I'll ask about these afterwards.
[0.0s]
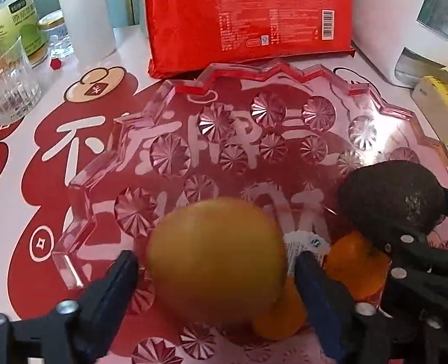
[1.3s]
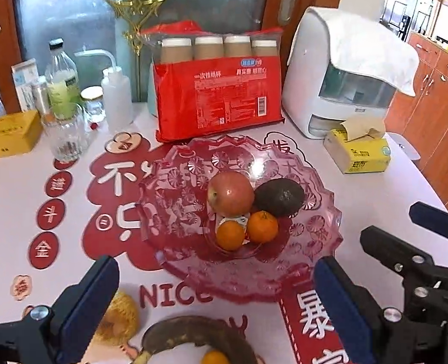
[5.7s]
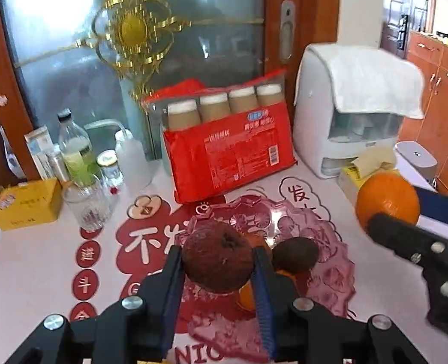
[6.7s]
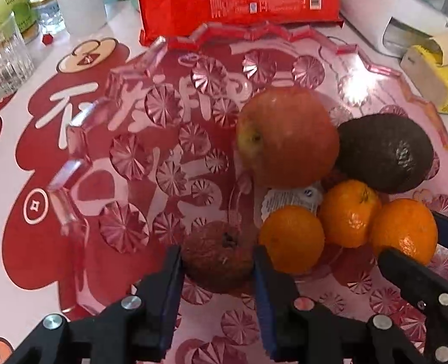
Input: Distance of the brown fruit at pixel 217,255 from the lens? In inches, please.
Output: approx. 3.9 inches
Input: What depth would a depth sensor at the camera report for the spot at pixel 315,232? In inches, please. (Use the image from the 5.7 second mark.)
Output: approx. 16.2 inches
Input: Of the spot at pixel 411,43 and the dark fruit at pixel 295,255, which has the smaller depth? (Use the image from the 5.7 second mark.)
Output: the dark fruit at pixel 295,255
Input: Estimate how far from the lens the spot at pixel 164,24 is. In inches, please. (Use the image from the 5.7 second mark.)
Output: approx. 19.1 inches
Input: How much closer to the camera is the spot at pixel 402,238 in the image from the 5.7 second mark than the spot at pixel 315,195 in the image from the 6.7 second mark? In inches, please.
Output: 3.0 inches
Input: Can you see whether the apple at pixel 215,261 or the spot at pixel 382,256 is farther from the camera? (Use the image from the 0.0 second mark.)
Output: the spot at pixel 382,256
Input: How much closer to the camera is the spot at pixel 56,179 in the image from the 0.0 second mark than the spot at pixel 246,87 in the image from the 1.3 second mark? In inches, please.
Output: 12.1 inches
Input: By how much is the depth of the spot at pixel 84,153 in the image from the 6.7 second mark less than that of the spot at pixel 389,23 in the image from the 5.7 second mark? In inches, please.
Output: 77.3 inches
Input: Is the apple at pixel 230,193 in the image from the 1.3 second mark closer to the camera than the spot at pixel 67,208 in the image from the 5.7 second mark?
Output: yes
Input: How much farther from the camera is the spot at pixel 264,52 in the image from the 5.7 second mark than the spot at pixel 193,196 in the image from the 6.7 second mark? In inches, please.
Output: 15.5 inches
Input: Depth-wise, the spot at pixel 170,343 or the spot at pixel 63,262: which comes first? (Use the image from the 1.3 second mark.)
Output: the spot at pixel 170,343
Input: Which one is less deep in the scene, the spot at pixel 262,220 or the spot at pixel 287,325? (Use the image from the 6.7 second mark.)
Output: the spot at pixel 287,325
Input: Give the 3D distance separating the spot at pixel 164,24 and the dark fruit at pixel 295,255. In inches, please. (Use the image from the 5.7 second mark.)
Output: approx. 20.3 inches
